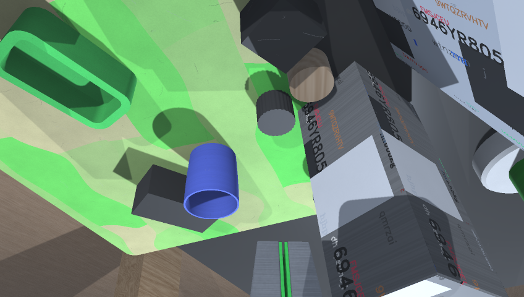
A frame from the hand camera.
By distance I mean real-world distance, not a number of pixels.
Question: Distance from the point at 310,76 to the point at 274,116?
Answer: 4.0 cm

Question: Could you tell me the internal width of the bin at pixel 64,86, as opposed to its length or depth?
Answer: 2.9 cm

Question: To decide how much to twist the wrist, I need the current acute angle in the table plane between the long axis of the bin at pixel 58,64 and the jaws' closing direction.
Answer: 49°

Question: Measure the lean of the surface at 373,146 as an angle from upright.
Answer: 0°

